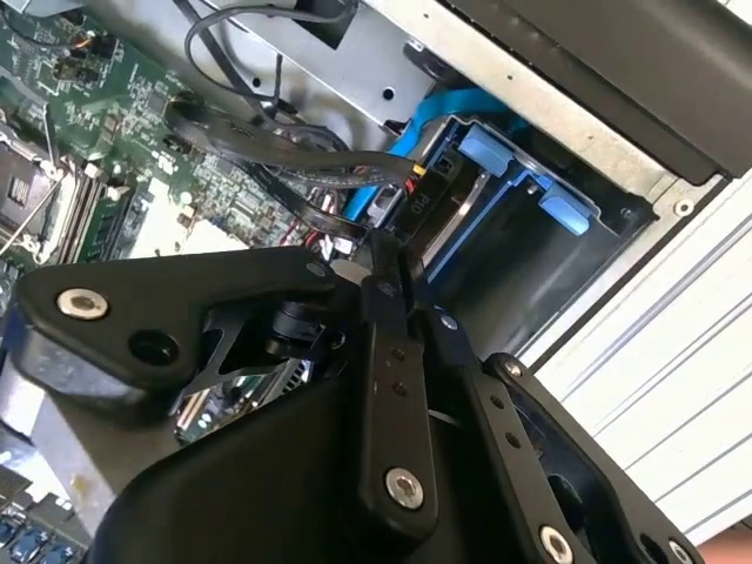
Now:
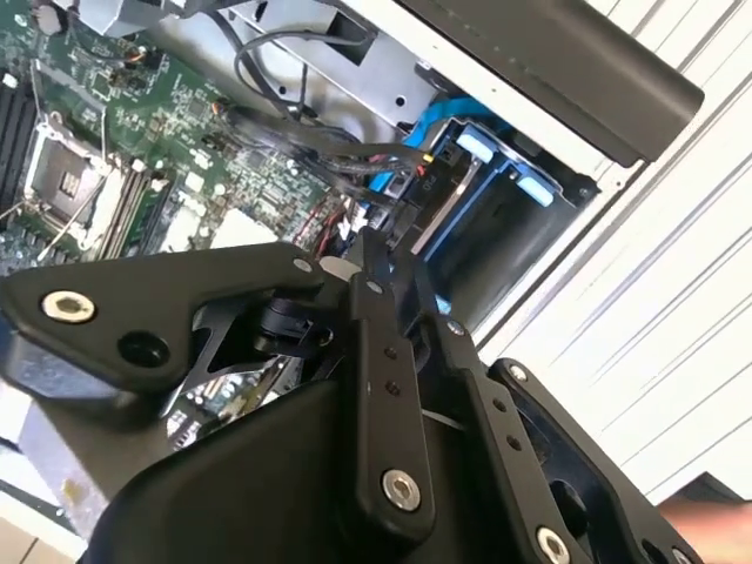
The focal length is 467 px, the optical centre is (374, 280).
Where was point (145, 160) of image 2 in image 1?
[101, 164]
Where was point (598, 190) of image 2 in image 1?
[654, 216]
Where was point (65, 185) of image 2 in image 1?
[14, 192]
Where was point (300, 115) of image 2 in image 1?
[275, 111]
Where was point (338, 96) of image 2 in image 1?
[320, 89]
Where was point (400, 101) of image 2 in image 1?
[387, 94]
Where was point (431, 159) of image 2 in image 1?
[424, 171]
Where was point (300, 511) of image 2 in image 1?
on the gripper
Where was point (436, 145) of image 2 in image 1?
[431, 151]
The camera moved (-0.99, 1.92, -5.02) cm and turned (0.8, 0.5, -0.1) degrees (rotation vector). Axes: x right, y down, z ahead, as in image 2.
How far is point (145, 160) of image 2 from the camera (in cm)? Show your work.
Same point in image 1: (101, 164)
Lens distortion: small
Corrected for the turn = (101, 164) rotated by (-0.8, -0.5, 0.1) degrees = (97, 170)
Disparity in x = 97 - 145 = -48 px
Pixels from centre = 97 - 374 = -277 px
Depth = (focal length * move right - pixels from centre * move ahead) / disparity = (467 * (-0.99) - (-277) * (-5.02)) / (-48) = (-462.33 - 1390.54) / (-48) = -1852.87 / (-48) = 38.6 cm
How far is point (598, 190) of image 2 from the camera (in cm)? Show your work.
Same point in image 1: (654, 216)
Lens distortion: small
Corrected for the turn = (654, 216) rotated by (-0.8, -0.5, 0.1) degrees = (648, 223)
Disparity in x = 648 - 598 = 50 px
Pixels from centre = 648 - 374 = 274 px
Depth = (focal length * move right - pixels from centre * move ahead) / disparity = (467 * (-0.99) - 274 * (-5.02)) / 50 = (-462.33 - (-1375.48)) / 50 = 913.15 / 50 = 18.3 cm
